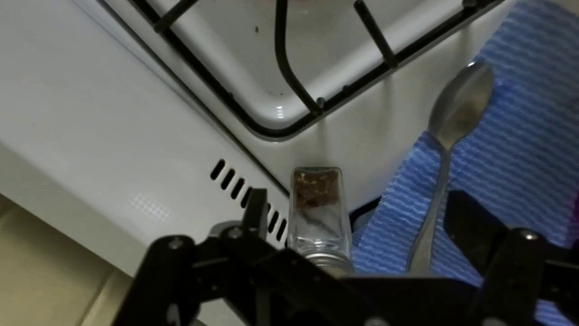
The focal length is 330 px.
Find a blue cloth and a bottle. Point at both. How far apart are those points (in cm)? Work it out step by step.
Blue cloth: at (529, 136), depth: about 23.8 cm
Bottle: at (316, 213), depth: about 23.5 cm
Difference across the image: about 16.2 cm
Depth difference = 23.8 - 23.5 = 0.3 cm
Straight-line distance = sqrt(difference across the image^2 + depth difference^2) = sqrt(16.2^2 + 0.3^2) = 16.2 cm
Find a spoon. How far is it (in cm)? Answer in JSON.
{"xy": [461, 108], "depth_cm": 23.6}
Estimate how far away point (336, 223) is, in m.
0.227
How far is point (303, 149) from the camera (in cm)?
27.2
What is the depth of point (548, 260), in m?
0.108
